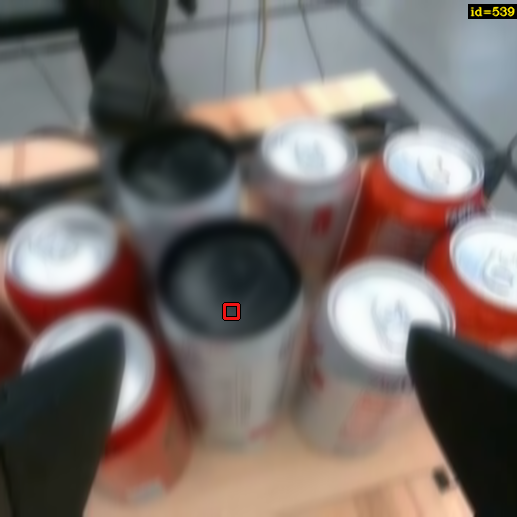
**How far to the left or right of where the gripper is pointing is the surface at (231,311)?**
Left: 0.3 inches

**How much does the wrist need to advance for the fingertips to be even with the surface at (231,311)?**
Around 2.3 inches

